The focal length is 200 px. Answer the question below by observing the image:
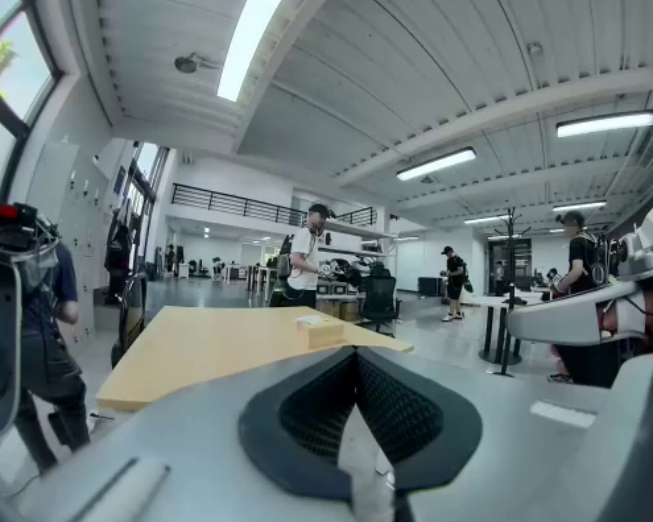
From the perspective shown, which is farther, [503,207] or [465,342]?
[503,207]

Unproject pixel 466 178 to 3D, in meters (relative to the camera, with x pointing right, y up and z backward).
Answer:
(2.587, 1.552, -2.999)

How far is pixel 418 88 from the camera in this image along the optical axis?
4.718 feet

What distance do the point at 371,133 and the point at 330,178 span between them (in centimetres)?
148.2

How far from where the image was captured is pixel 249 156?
9.247ft

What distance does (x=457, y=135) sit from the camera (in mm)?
1762

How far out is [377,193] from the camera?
425.5 cm

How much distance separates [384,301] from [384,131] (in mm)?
2412

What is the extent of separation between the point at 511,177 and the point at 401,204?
2.503 meters

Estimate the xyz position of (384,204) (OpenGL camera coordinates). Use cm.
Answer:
(135.3, 133.1, -444.2)

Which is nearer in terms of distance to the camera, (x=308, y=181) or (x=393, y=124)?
(x=393, y=124)

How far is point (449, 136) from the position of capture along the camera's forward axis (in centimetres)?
182.0

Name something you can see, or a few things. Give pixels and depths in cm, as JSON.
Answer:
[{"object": "box", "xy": [319, 330], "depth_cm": 74.7}]

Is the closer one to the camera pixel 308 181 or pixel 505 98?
pixel 505 98

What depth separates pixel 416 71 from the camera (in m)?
1.252

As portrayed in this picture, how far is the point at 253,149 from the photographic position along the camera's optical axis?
282.7 cm

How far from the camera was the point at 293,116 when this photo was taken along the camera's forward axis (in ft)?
6.864

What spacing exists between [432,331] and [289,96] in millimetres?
4105
